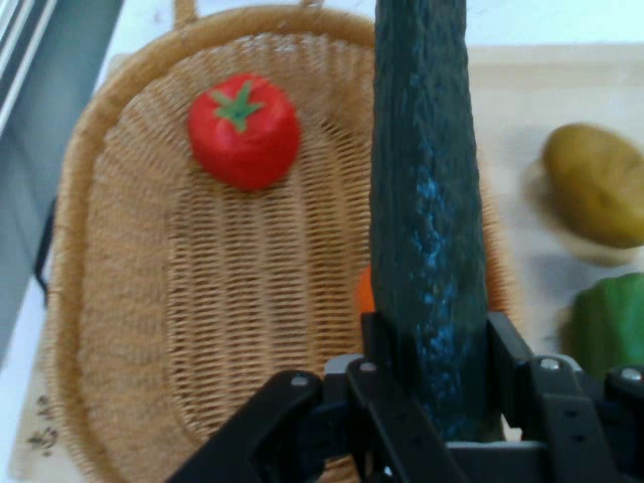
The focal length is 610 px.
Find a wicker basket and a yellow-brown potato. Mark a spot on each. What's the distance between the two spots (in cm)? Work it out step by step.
Wicker basket: pixel (197, 287), depth ≈ 41.7 cm
Yellow-brown potato: pixel (594, 166), depth ≈ 36.9 cm
Difference across the image ≈ 26.0 cm
Depth difference = 41.7 - 36.9 = 4.8 cm
Total distance = √(difference across the image² + depth difference²) = √(26.0² + 4.8²) = 26.4 cm
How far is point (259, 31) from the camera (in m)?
0.445
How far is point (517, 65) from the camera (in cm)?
49.3
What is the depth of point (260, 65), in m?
0.464
